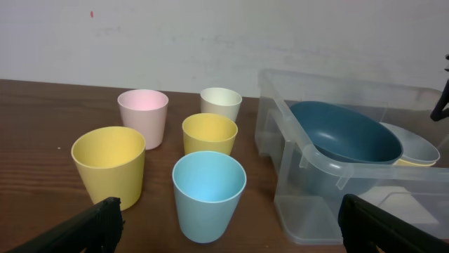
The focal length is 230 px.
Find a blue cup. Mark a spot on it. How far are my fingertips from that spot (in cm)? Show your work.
Where the fingertips would meet: at (223, 207), depth ≈ 9.5 cm
Blue cup: at (209, 193), depth ≈ 28.7 cm
Ahead = object depth − fingertip depth = 28.7 − 9.5 = 19.2 cm
Right of the fingertips ≈ -2.0 cm
Down from the fingertips ≈ 5.0 cm
Total distance = √(ahead² + right² + down²) = √(19.2² + (-2.0)² + 5.0²) = 19.9 cm
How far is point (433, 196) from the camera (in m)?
0.224
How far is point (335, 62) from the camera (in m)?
0.608
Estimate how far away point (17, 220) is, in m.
0.250
